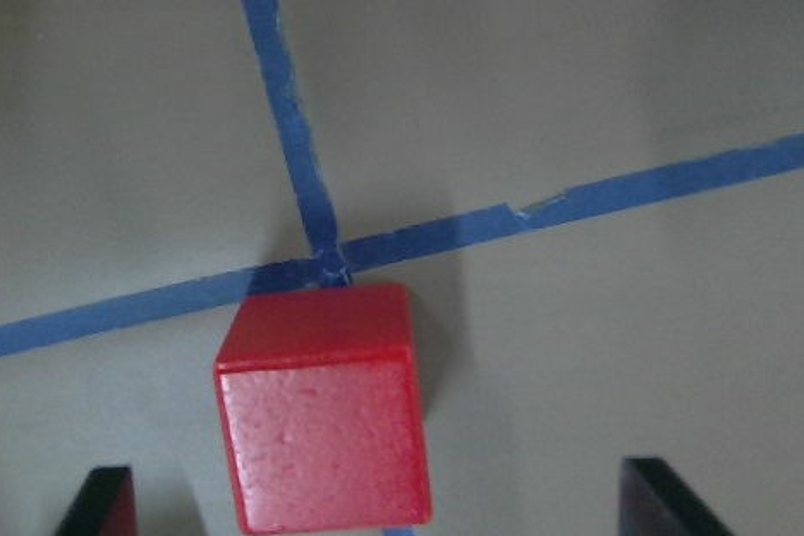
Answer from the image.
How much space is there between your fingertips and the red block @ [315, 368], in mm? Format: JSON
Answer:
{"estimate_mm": 39}
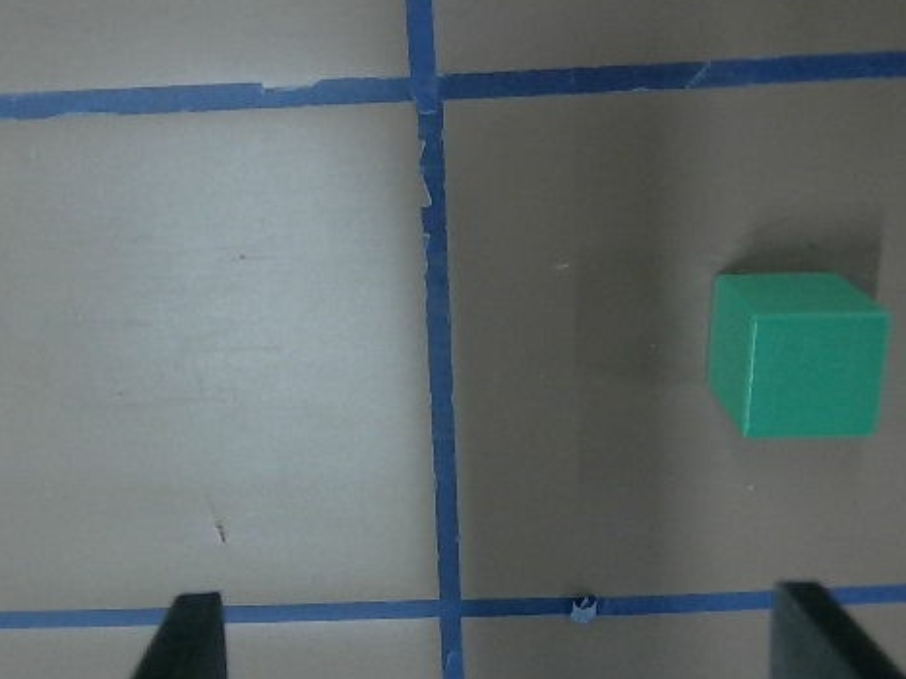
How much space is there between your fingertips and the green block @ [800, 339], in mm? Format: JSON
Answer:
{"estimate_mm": 206}
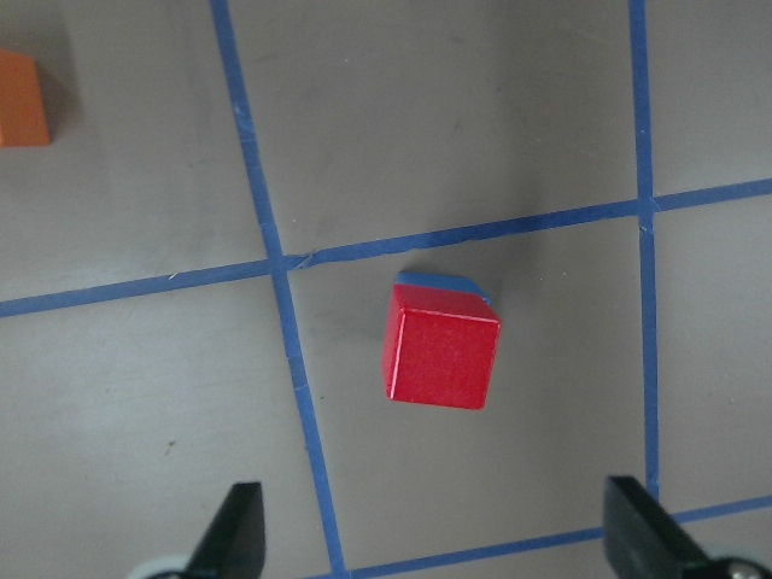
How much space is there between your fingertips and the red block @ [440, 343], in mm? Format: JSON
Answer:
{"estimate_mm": 117}
